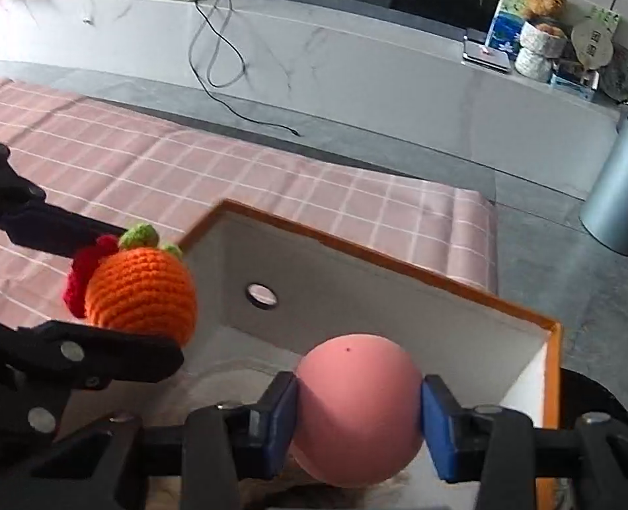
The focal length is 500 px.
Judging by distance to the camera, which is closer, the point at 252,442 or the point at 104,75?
the point at 252,442

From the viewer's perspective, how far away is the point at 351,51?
134.4 centimetres

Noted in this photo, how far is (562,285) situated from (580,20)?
0.841m

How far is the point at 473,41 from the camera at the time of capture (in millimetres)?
1435

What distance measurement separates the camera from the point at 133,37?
59.42 inches

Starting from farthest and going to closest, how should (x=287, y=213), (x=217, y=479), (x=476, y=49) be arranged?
(x=476, y=49)
(x=287, y=213)
(x=217, y=479)

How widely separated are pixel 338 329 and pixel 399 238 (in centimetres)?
16.6

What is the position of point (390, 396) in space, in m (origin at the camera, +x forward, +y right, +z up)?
(0.130, 0.020, -0.038)

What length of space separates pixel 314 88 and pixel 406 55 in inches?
11.78

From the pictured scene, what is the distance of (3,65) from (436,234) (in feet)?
6.774

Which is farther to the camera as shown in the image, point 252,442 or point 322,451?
point 322,451

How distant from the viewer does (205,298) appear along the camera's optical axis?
301mm

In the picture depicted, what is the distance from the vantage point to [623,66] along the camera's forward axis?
4.127 ft

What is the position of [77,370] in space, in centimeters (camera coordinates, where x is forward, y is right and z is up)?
(11.9, -6.4, -3.0)

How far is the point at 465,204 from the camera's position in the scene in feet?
1.662

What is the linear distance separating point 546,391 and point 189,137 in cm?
45.7

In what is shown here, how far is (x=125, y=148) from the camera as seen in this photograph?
0.512m

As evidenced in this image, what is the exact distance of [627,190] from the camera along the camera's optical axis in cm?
111.4

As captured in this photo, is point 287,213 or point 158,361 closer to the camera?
point 158,361

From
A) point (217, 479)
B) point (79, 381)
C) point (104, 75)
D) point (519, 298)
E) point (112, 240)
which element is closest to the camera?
point (217, 479)

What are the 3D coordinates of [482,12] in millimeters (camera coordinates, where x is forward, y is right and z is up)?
(1382, 517, 777)

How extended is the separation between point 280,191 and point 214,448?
40.9 cm

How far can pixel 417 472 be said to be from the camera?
0.898 ft
